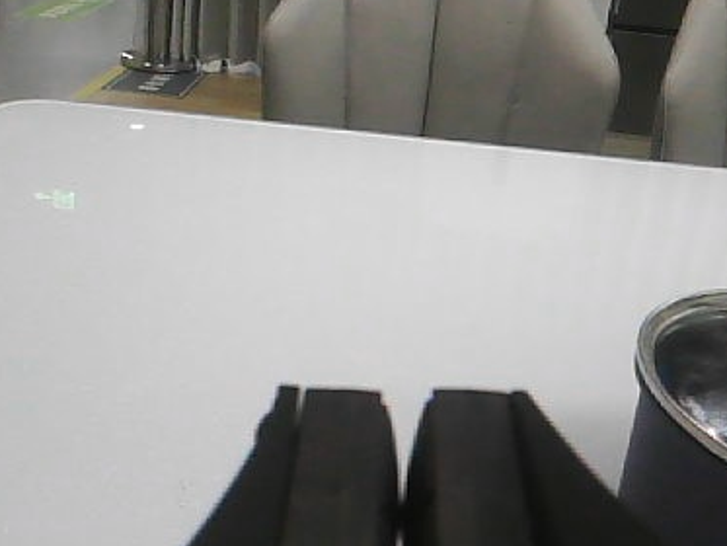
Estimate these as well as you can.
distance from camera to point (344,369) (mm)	504
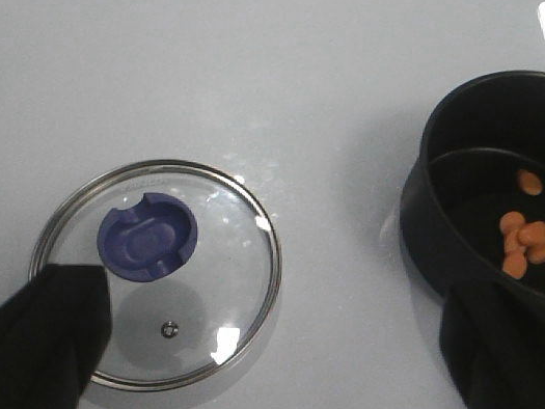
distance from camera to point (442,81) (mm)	457
